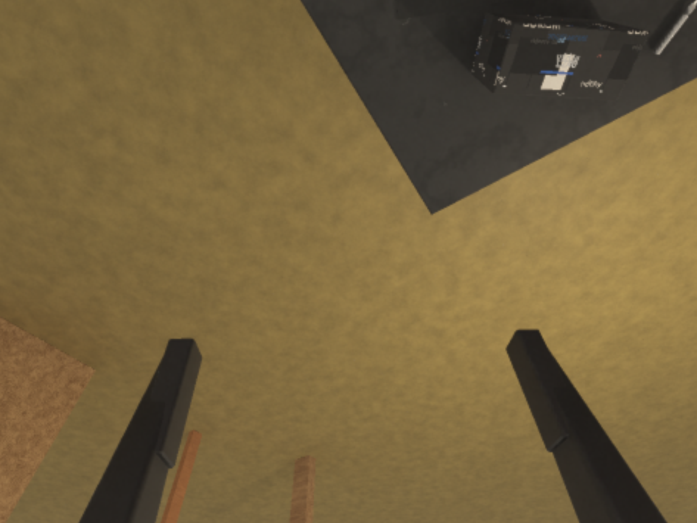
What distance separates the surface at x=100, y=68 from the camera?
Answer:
0.92 meters.
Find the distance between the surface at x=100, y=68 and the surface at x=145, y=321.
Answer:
0.94 meters.
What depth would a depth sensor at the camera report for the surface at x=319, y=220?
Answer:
1.21 meters.
